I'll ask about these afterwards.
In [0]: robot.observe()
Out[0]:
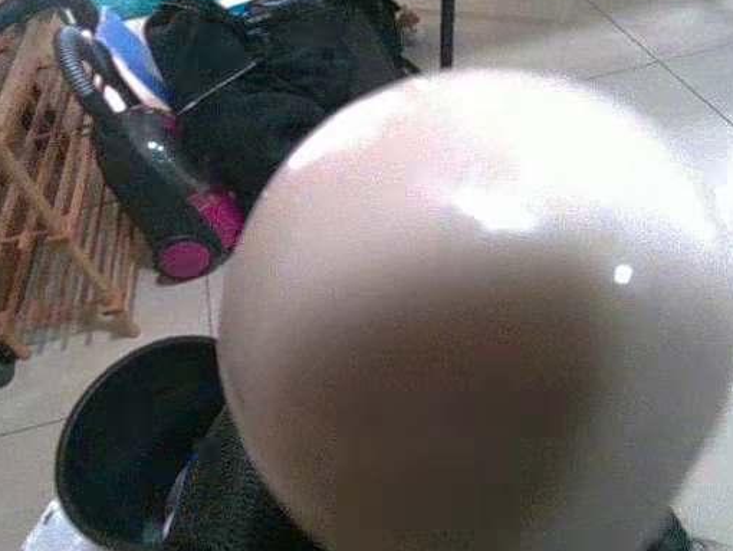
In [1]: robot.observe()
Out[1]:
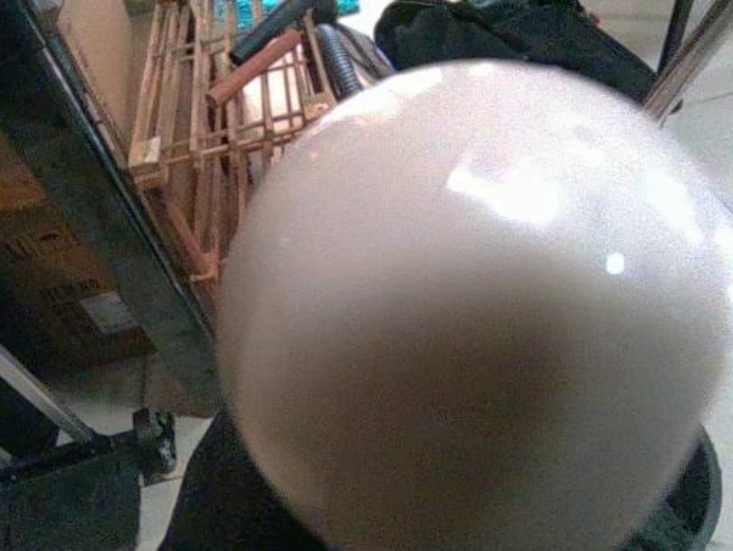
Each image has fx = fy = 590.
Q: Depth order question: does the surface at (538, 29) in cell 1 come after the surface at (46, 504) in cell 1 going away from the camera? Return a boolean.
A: True
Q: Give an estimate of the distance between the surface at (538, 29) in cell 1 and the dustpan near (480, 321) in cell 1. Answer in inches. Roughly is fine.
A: Around 48 inches.
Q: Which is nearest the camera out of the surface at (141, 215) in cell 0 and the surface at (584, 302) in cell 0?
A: The surface at (584, 302) in cell 0.
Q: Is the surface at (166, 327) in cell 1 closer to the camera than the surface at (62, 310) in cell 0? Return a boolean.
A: True
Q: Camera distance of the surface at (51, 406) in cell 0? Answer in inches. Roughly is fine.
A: Around 37 inches.
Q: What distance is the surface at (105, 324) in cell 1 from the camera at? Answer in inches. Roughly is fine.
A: Around 39 inches.
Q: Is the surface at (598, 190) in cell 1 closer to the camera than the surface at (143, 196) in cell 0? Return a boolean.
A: True
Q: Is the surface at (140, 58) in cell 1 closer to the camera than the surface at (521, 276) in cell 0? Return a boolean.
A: False
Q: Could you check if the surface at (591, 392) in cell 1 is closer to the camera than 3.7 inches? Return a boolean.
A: True
